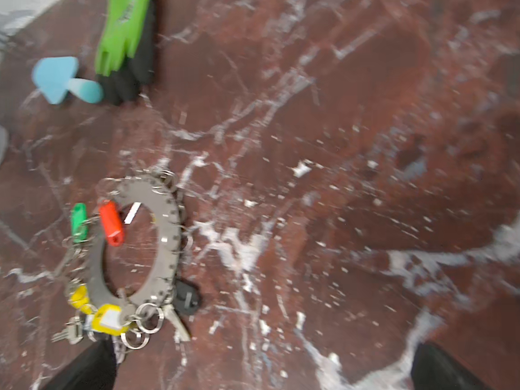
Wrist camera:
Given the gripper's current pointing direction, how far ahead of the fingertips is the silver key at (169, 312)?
123 millimetres

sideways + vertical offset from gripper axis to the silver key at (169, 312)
left: 73 millimetres / down: 122 millimetres

